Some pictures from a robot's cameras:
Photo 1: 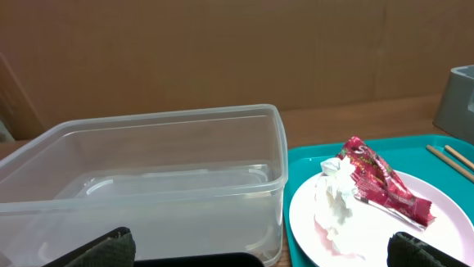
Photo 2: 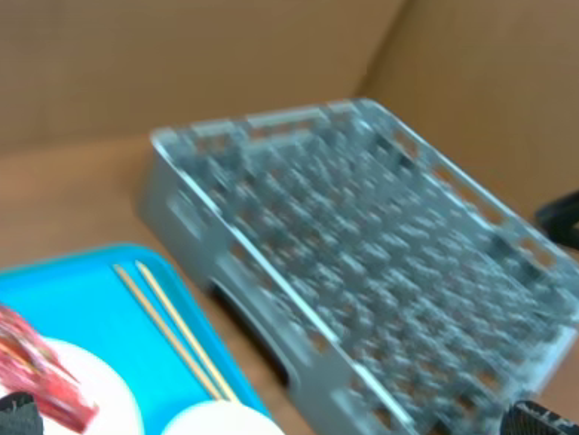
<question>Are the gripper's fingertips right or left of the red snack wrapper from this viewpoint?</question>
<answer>Right</answer>
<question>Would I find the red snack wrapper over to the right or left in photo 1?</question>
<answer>Right</answer>
